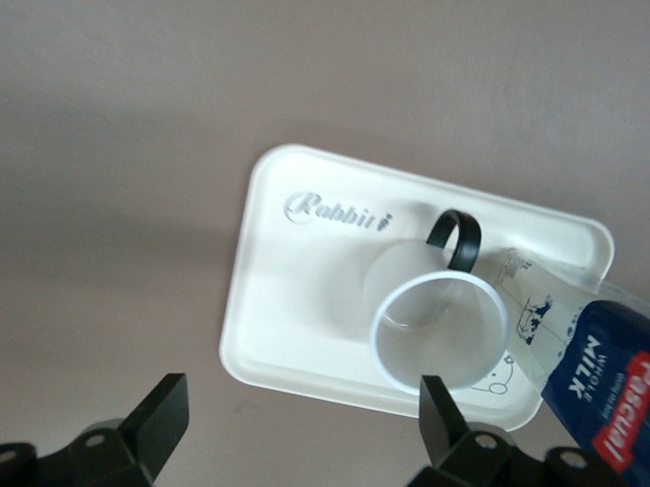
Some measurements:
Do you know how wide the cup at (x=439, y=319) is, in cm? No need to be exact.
8 cm
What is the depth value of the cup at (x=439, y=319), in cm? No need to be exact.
35 cm
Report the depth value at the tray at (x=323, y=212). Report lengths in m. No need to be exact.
0.32 m
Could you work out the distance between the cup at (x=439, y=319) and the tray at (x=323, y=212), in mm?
140 mm
